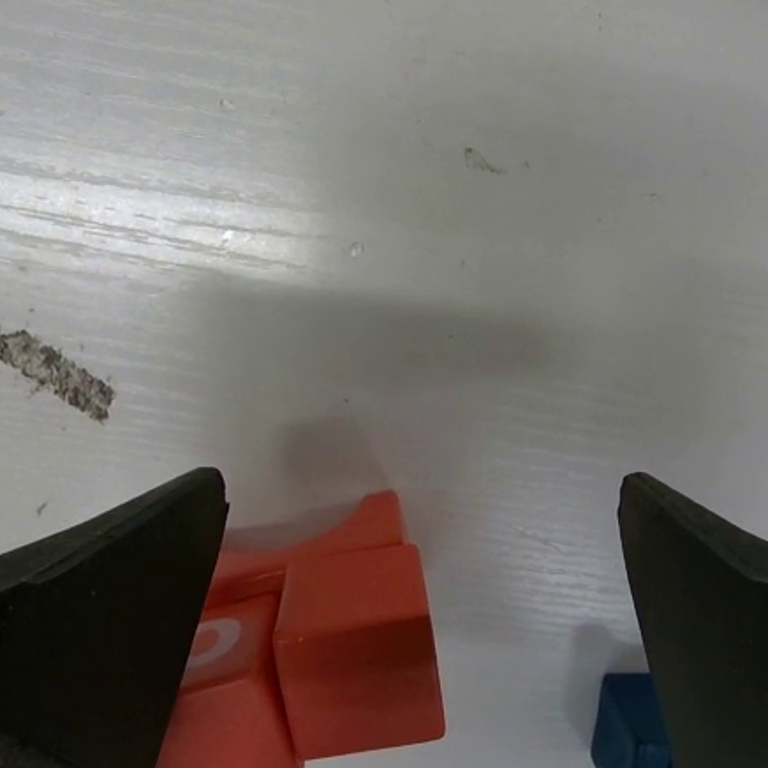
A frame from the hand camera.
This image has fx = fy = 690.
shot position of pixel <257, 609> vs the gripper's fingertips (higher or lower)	lower
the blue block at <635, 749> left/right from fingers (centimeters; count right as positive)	5.7
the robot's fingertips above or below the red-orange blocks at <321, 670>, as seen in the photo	above
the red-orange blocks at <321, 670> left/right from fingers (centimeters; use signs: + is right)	-1.7
